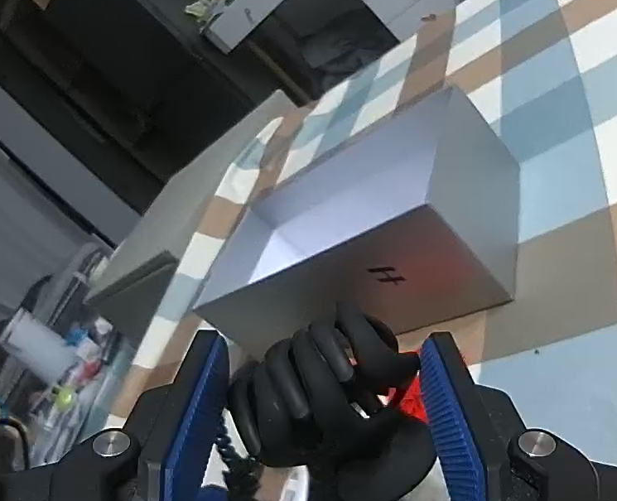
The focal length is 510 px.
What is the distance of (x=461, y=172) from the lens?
209mm

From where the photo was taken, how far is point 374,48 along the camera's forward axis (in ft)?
6.396

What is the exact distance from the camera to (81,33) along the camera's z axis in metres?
2.114

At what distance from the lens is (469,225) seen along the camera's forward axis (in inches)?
7.81

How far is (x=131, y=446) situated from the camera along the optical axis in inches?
3.02

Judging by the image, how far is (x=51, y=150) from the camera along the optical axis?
9.517ft

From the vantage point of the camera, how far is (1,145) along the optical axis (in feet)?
9.818

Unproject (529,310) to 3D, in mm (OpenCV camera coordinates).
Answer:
(91, 26, 198)

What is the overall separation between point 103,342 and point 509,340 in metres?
1.087

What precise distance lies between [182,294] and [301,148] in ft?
0.758

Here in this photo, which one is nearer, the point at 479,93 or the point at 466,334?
the point at 466,334

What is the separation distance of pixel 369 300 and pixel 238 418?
13.3cm

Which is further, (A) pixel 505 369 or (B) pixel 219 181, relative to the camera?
(B) pixel 219 181

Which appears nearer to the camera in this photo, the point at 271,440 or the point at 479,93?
the point at 271,440

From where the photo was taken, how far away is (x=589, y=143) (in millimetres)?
230

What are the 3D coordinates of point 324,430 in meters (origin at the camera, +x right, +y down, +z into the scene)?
(0.003, 0.040, 0.110)

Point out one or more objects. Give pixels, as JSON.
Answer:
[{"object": "box", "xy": [380, 217]}]

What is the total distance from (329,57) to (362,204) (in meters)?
1.876
